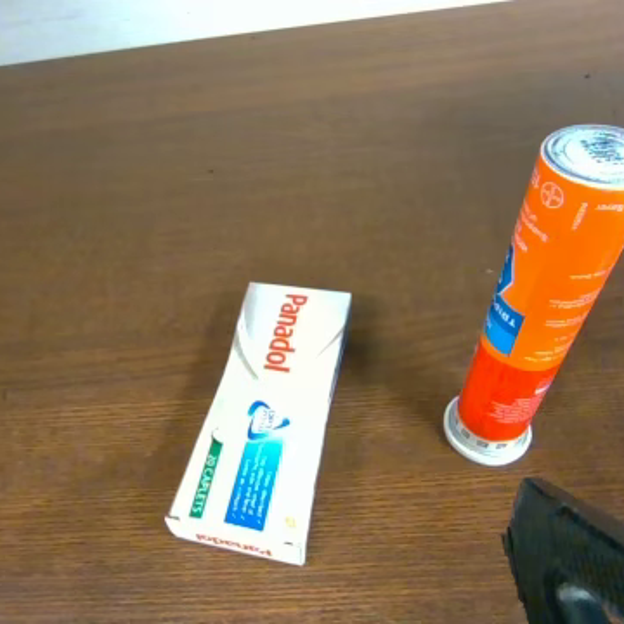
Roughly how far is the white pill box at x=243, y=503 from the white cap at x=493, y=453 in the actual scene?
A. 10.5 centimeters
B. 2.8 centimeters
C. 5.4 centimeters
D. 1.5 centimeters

A

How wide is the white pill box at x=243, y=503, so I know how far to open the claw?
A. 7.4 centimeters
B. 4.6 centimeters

B

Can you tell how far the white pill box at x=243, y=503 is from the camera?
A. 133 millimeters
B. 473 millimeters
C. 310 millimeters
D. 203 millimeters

D

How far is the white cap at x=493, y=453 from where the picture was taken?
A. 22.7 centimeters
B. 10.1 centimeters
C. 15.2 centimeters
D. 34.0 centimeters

A

